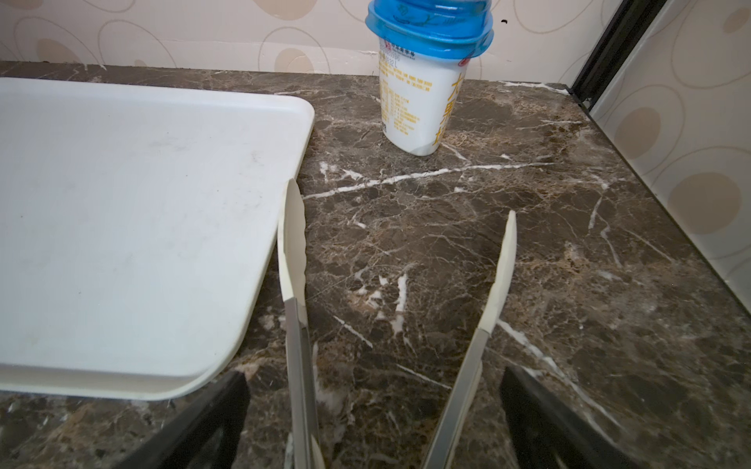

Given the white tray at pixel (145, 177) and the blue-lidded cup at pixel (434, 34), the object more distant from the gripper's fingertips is the white tray.
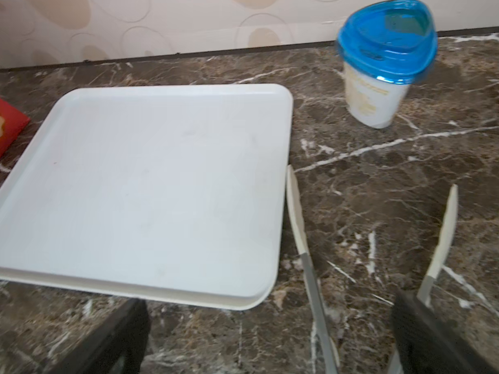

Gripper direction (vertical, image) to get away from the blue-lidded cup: down.
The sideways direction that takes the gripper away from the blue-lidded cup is left.
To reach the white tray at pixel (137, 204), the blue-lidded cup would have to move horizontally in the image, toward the left.
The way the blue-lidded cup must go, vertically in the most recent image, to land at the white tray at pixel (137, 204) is down.
